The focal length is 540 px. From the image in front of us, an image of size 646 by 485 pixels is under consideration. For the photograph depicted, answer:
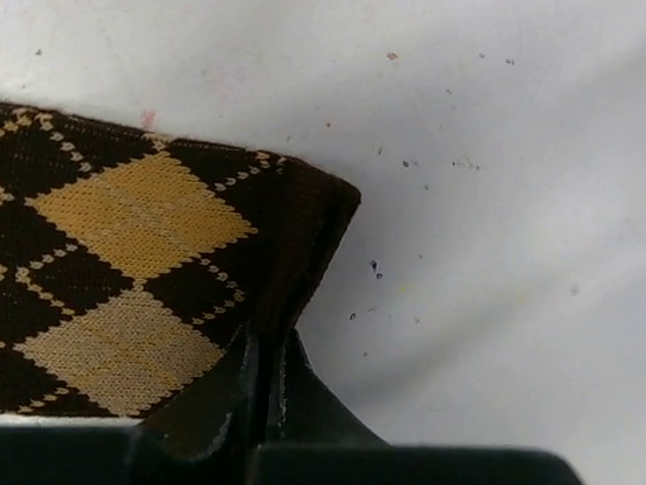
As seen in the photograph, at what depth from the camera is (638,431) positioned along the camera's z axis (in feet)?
0.672

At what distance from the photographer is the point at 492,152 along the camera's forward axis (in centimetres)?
17.4

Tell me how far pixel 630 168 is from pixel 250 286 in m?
0.138

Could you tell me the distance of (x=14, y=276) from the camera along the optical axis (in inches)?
5.15

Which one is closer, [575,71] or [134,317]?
[134,317]

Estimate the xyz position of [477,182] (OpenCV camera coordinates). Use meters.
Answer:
(0.049, -0.019, 0.173)

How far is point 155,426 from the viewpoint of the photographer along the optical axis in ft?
0.248

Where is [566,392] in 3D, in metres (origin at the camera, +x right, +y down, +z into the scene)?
(0.087, 0.054, 0.193)

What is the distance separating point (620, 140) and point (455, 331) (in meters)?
0.087

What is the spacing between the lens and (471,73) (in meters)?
0.169

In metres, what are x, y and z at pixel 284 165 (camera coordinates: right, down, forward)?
(-0.011, -0.021, 0.150)

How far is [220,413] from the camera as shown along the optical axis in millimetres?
83

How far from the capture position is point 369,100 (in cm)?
16.0

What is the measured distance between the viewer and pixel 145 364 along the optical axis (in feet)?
0.470

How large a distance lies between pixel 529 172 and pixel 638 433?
0.113m

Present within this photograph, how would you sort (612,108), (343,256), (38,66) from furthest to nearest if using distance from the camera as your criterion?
(612,108), (343,256), (38,66)

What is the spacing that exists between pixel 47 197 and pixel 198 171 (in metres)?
0.039

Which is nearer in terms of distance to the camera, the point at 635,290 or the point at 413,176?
the point at 413,176

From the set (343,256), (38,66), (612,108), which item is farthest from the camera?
(612,108)

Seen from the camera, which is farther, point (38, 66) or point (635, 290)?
point (635, 290)

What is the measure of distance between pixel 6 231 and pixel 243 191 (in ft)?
0.200

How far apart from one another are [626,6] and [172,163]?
0.155 m

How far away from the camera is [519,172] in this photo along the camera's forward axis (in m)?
0.178
